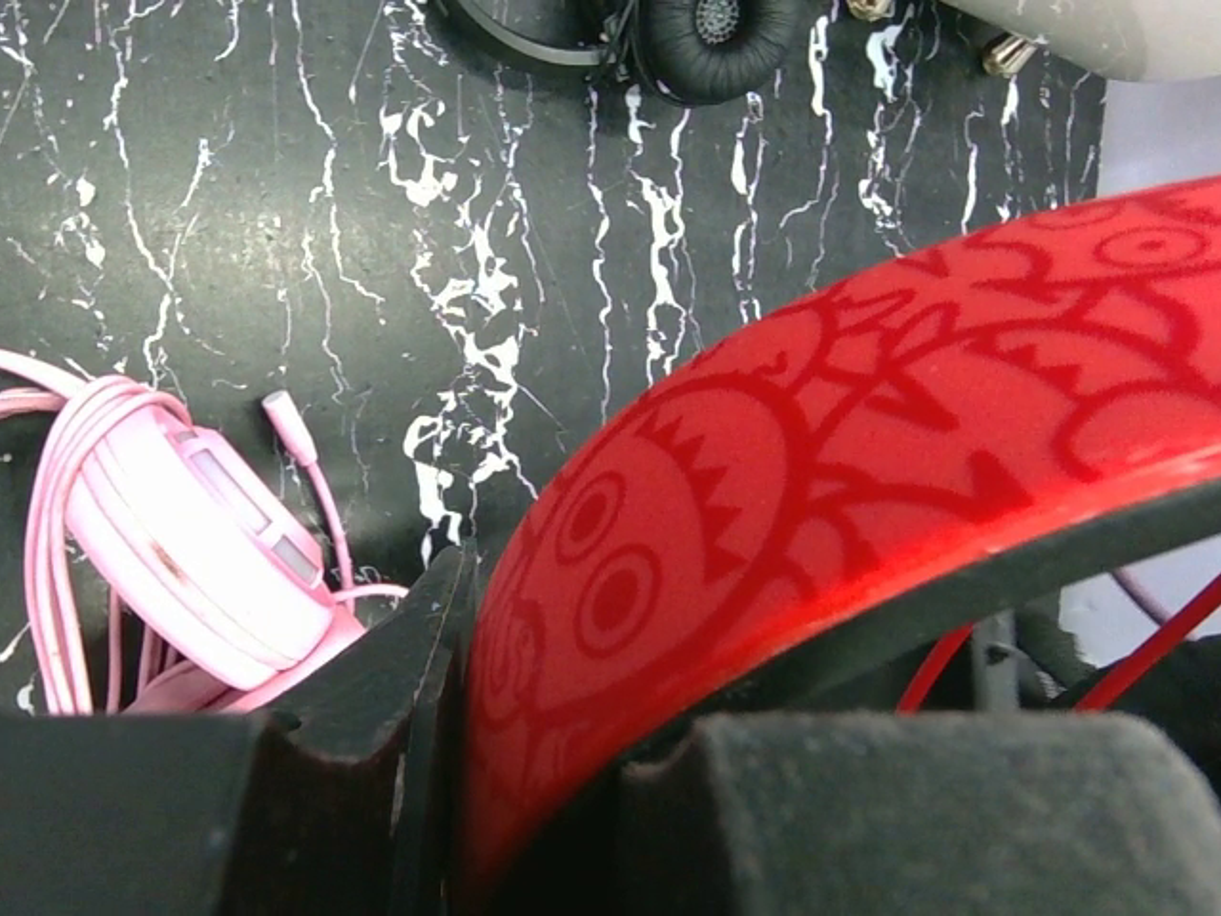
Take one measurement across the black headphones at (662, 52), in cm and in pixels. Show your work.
Actual span ≈ 12.7 cm
Edge pixels: (489, 52), (785, 52)
Span in pixels = 785 - 489 = 296 px
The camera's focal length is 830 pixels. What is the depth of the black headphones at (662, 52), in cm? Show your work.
Depth = focal length * actual span / span in pixels = 830 * 12.7 / 296 = 35.6 cm
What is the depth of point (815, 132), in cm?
46.2
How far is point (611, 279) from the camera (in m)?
0.412
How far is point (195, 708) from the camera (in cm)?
30.0
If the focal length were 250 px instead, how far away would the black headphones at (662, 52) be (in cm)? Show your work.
Depth = focal length * actual span / span in pixels = 250 * 12.7 / 296 = 10.7 cm
